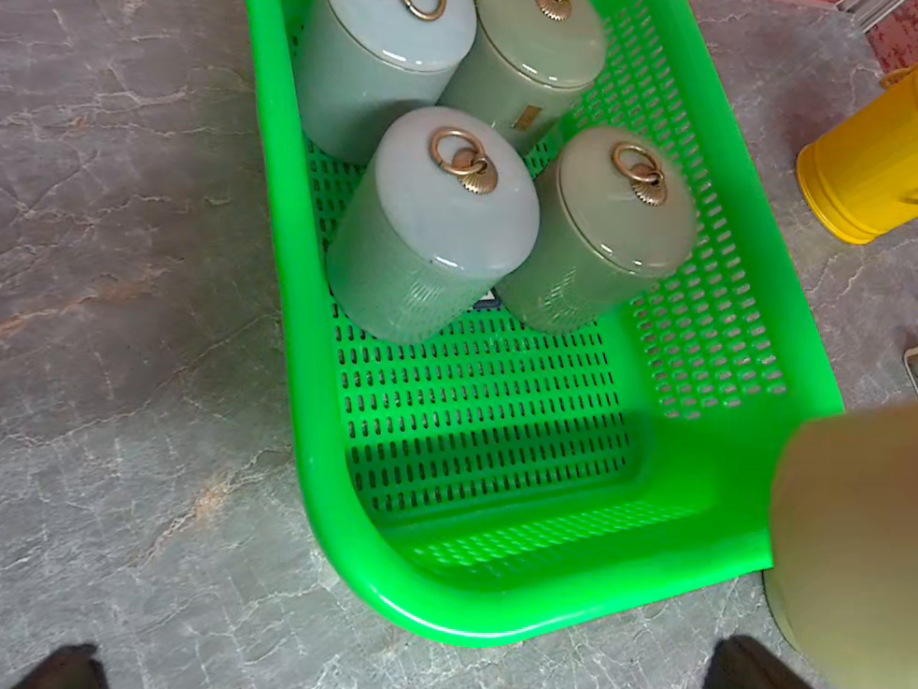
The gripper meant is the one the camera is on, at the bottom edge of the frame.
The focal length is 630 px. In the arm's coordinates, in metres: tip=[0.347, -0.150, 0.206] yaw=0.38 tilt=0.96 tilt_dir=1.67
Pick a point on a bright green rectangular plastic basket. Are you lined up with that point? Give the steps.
Bright green rectangular plastic basket: at (533, 480)
Where the gripper would land, going straight down: (230, 645)
Gap right in the picture ≈ 0.150 m
Gap up in the picture ≈ 0.073 m
Picture right, in the arm's axes = (cos(yaw), sin(yaw)) = (cos(0.38), sin(0.38)) = (0.929, 0.371)
Picture up, in the arm's axes = (-sin(yaw), cos(yaw)) = (-0.371, 0.929)
Move = gap right × picture right + gap up × picture up = 0.150 × (0.929, 0.371) + 0.073 × (-0.371, 0.929) = (0.112, 0.123) m
New position = tip + move = (0.347, -0.150) + (0.112, 0.123) = (0.459, -0.027) m
Distance to move = √(0.112² + 0.123²) = 0.166 m
Lined up (within 0.02 m)? 0.166 ≥ 0.02, so no
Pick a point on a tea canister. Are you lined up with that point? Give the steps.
Tea canister: at (440, 219)
Where the gripper would land, going straight down: (230, 645)
Gap right in the picture ≈ 0.055 m
Gap up in the picture ≈ 0.148 m
Picture right, in the arm's axes = (cos(yaw), sin(yaw)) = (cos(0.38), sin(0.38)) = (0.929, 0.371)
Picture up, in the arm's axes = (-sin(yaw), cos(yaw)) = (-0.371, 0.929)
Move = gap right × picture right + gap up × picture up = 0.055 × (0.929, 0.371) + 0.148 × (-0.371, 0.929) = (-0.004, 0.158) m
New position = tip + move = (0.347, -0.150) + (-0.004, 0.158) = (0.343, 0.008) m
Distance to move = √((-0.004)² + 0.158²) = 0.158 m
Lined up (within 0.02 m)? 0.158 ≥ 0.02, so no
